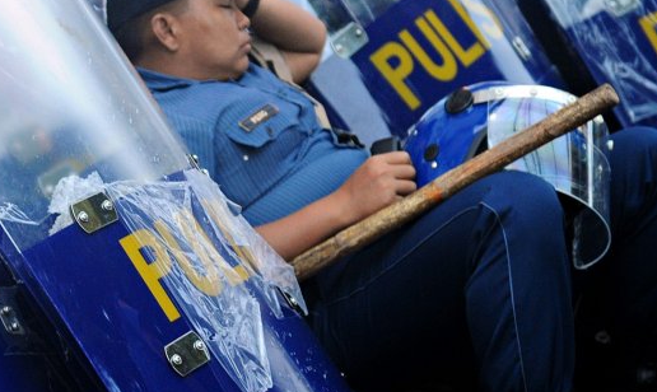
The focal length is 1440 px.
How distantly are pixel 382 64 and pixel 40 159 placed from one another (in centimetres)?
162

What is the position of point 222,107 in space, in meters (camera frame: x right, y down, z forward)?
(-0.22, -0.18, 3.00)

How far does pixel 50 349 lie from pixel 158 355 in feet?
0.89

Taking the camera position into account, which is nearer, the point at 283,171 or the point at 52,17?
the point at 52,17

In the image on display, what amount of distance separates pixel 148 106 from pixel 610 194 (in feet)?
3.30

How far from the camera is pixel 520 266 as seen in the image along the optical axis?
8.50 feet

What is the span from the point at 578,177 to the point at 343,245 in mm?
529

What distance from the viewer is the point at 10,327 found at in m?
2.30

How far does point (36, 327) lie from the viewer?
2.37m

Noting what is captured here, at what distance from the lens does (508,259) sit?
2594 millimetres

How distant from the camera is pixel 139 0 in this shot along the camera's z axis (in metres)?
3.14

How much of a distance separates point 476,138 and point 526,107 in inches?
4.7

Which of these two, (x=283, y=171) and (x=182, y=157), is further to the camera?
(x=283, y=171)

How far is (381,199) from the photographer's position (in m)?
2.73

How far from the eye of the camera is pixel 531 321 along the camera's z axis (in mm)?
2592

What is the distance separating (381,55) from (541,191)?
119 cm

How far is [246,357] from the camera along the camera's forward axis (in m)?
2.29

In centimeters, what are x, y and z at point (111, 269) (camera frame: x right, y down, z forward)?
(-33, 11, 222)

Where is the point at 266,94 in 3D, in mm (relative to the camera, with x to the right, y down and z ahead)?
(-134, -219, 3115)

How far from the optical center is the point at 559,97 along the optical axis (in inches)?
114

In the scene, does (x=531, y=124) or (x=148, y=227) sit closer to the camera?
(x=148, y=227)
